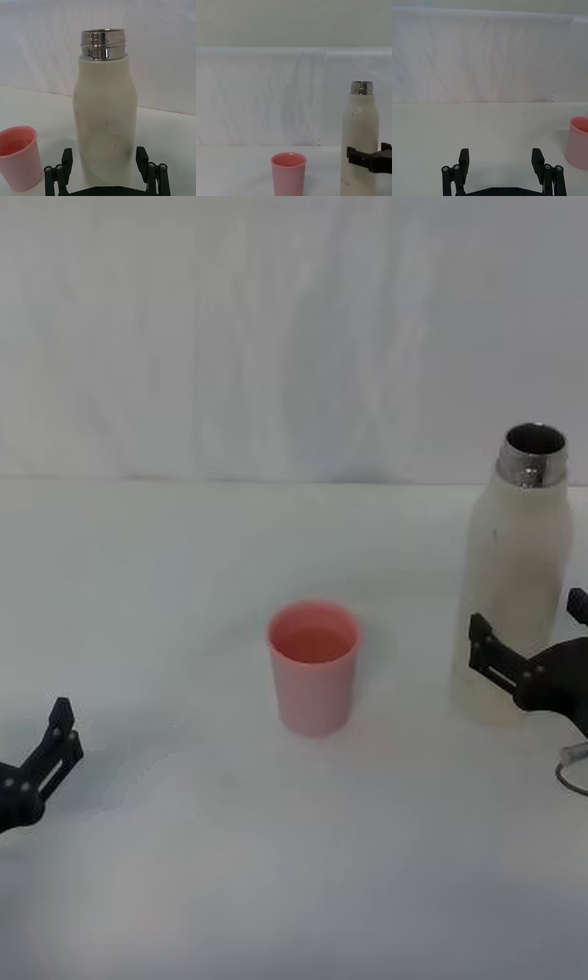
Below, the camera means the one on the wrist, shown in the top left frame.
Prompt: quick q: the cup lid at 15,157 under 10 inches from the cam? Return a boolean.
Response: true

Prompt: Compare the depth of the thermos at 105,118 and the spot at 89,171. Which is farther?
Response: the spot at 89,171

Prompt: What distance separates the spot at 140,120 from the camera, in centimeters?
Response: 40.3 centimeters

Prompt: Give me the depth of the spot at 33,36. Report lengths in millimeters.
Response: 484 millimeters

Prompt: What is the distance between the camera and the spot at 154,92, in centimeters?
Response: 42.2 centimeters

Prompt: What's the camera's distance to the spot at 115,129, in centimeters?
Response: 15.0 centimeters

